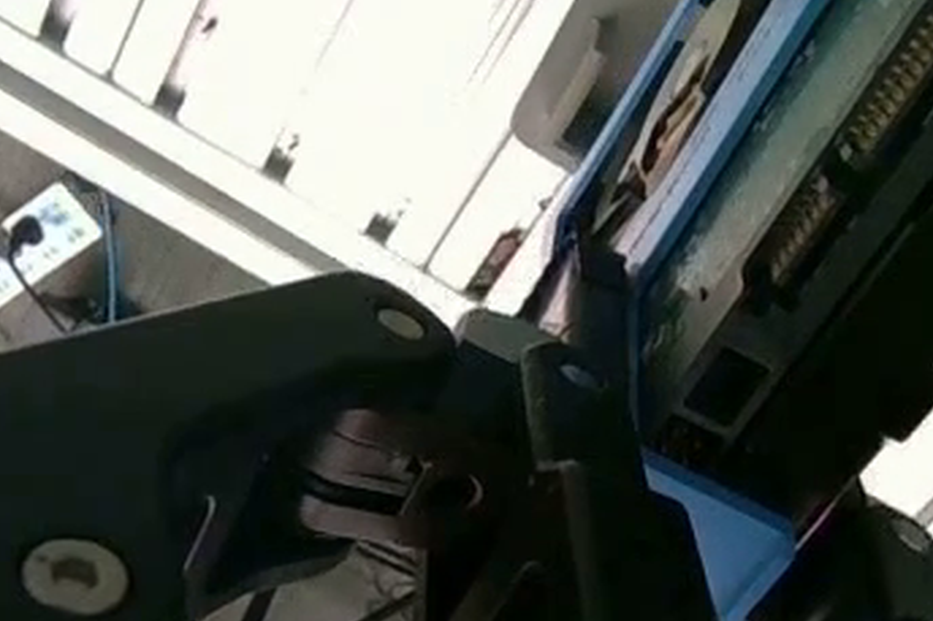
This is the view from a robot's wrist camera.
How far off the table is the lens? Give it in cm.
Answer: approx. 35.7 cm
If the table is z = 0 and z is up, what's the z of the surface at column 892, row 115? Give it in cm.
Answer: approx. 24.3 cm
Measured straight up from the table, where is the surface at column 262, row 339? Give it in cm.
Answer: approx. 27.1 cm
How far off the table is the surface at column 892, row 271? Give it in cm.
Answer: approx. 24.7 cm
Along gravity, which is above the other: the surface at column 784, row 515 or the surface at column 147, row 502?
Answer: the surface at column 147, row 502
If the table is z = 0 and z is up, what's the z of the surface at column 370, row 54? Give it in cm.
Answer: approx. 0.0 cm
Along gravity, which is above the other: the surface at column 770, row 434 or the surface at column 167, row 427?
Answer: the surface at column 167, row 427
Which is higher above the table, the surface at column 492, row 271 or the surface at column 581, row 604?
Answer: the surface at column 581, row 604
